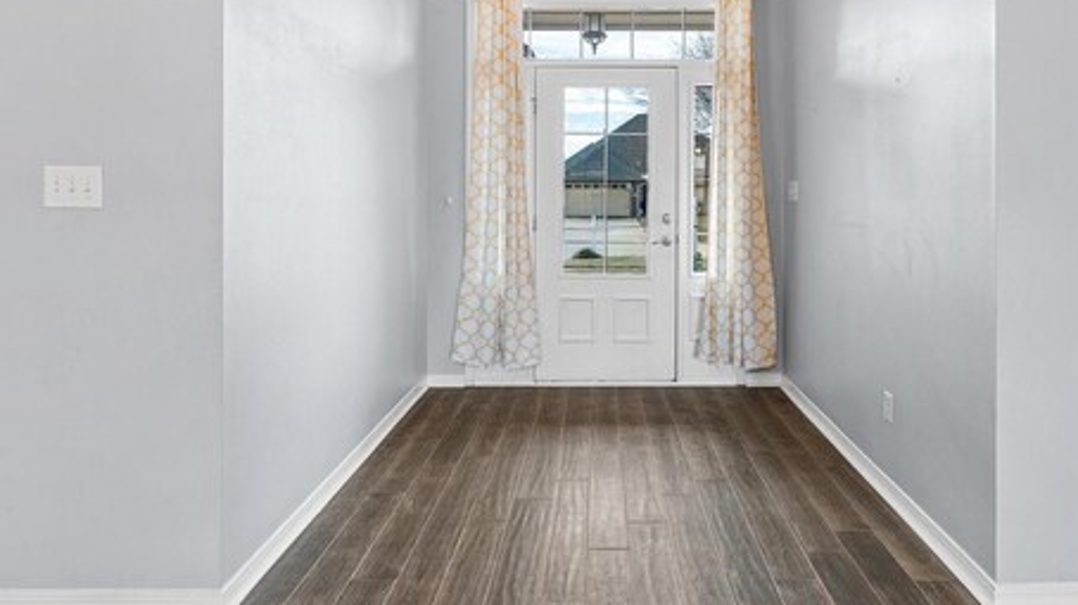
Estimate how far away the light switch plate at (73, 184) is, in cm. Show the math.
Endpoints: (42, 187), (103, 187)
Real size ≈ 16.8 cm
Size in pixels = 103 - 42 = 61 px
Focal length ≈ 820 px
Depth = focal length * real size / size in pixels = 820 * 16.8 / 61 = 225.8 cm
